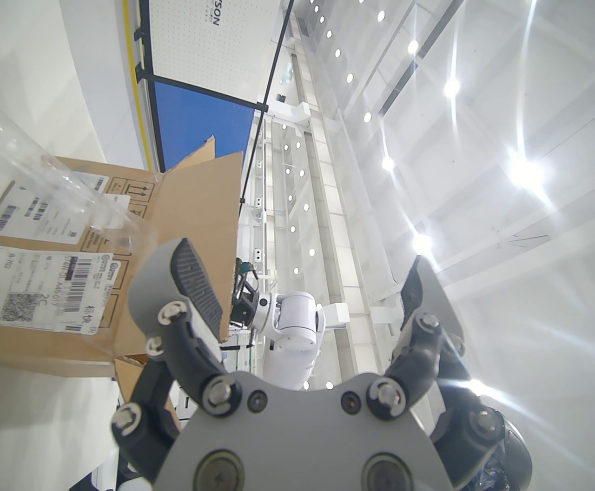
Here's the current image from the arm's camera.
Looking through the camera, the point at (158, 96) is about 1.97m away.
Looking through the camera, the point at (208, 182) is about 0.26m away.
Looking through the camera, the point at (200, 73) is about 1.88m away.
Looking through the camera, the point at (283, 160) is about 7.94m away.
